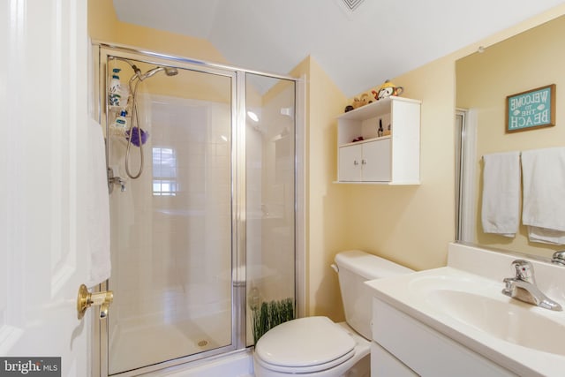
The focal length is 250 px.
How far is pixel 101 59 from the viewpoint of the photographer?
1390 millimetres

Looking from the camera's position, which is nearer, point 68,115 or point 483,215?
point 68,115

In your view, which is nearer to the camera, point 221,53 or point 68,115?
point 68,115

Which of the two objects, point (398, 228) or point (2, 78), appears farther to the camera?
point (398, 228)

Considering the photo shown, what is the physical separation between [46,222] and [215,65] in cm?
153

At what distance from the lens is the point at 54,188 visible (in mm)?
413

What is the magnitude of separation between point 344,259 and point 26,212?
4.85ft

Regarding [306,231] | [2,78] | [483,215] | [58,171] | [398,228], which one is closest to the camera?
[2,78]

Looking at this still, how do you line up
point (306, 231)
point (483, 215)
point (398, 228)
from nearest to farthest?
point (483, 215)
point (398, 228)
point (306, 231)

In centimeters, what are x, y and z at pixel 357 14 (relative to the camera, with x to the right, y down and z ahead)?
(41, -95, 138)

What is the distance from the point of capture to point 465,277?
1.08 meters

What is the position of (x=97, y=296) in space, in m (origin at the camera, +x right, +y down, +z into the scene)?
(-0.41, 0.24, 0.57)

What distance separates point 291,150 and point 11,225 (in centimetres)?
171

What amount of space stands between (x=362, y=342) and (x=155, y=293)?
159 cm

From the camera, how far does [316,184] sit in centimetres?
180

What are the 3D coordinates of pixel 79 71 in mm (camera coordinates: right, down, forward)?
(-436, -250, 544)

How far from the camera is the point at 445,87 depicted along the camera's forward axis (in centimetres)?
124

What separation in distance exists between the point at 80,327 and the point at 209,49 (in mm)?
2434

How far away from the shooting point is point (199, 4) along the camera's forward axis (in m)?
1.94

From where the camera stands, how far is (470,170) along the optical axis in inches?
45.3

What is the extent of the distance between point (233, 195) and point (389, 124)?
1.09m

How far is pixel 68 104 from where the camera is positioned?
0.48 metres

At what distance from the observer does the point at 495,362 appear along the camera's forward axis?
610 millimetres
